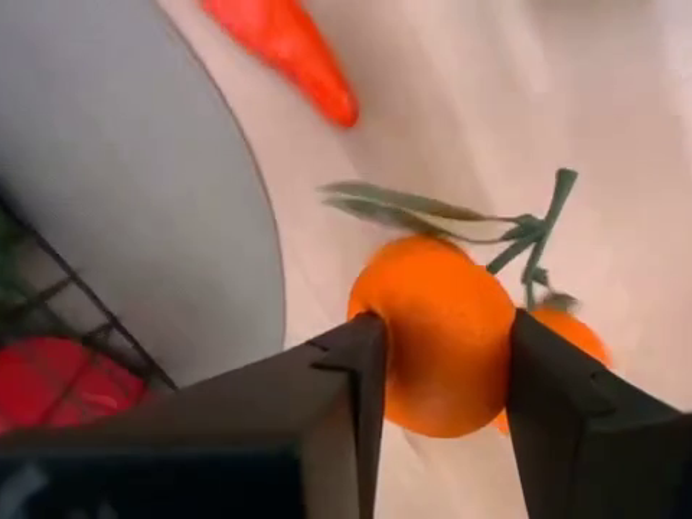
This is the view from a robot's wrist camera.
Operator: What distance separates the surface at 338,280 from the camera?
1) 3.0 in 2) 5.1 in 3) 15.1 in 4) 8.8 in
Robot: 4) 8.8 in
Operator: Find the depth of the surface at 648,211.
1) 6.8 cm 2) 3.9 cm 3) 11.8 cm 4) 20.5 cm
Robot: 4) 20.5 cm
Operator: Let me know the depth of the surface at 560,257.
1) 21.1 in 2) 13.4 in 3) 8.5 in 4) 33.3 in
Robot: 3) 8.5 in
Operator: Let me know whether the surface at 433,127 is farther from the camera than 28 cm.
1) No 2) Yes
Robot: 1) No
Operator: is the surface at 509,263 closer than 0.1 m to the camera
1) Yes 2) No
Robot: 2) No
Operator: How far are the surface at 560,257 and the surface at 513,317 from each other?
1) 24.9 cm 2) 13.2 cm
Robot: 2) 13.2 cm
